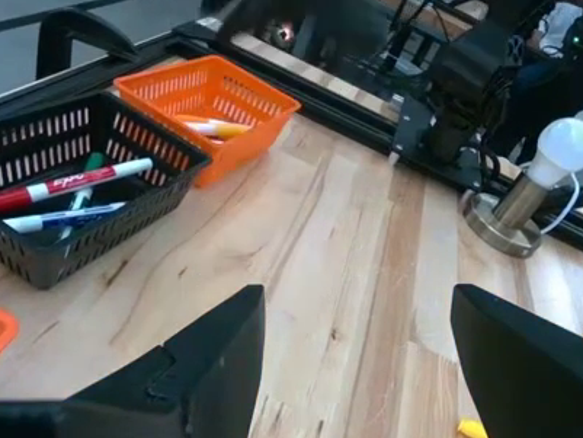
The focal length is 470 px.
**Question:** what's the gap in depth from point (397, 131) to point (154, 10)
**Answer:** 96.5 in

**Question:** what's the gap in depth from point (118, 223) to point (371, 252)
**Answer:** 4.9 in

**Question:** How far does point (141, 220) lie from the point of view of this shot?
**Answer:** 13.6 in

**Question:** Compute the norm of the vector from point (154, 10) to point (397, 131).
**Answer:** 114.7 in

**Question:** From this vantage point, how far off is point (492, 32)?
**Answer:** 19.7 in

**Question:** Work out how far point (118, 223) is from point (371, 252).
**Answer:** 8.9 in

